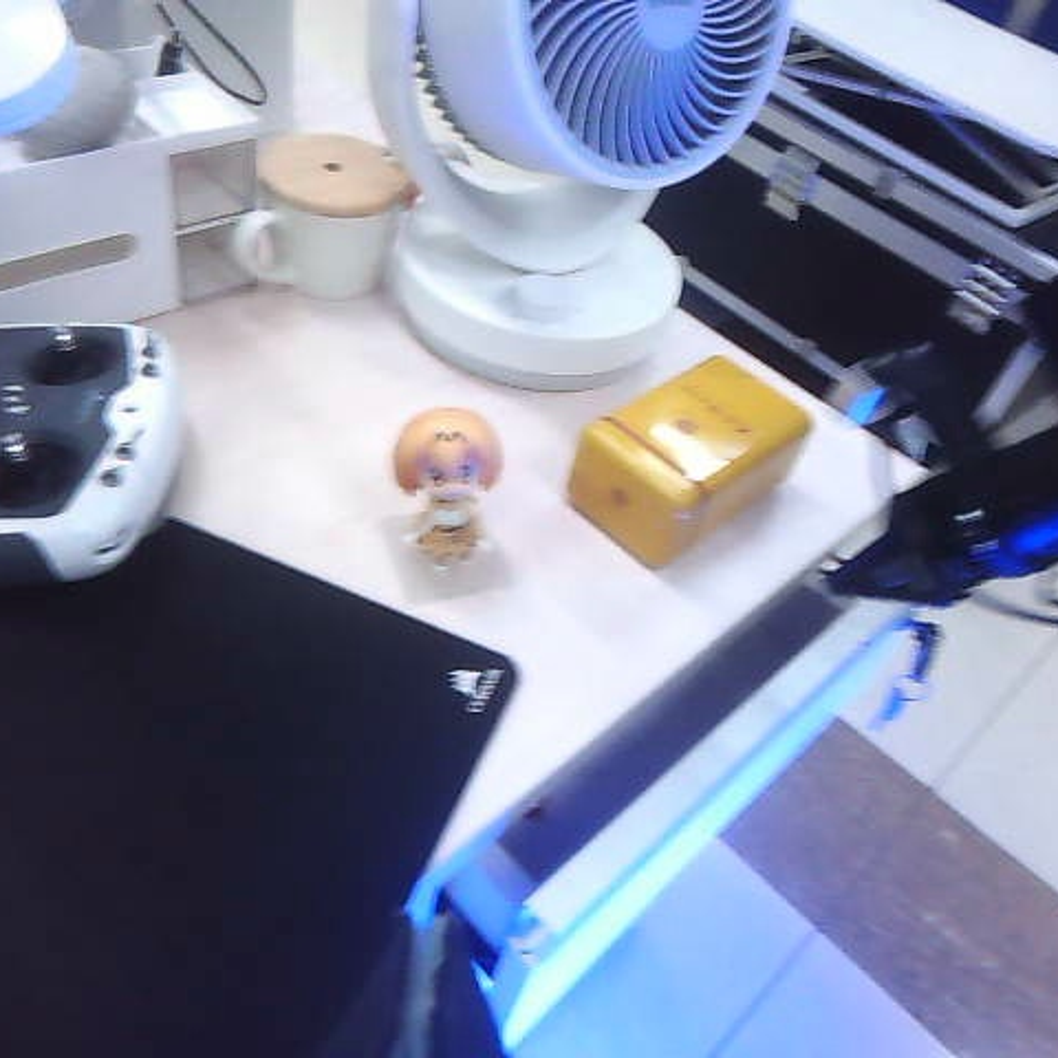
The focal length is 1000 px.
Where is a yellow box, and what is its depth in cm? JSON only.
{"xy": [673, 463], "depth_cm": 56.2}
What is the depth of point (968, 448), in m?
0.497
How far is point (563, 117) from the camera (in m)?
0.553
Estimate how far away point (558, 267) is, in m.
0.683
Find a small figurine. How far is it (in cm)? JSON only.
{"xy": [448, 446], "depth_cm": 49.1}
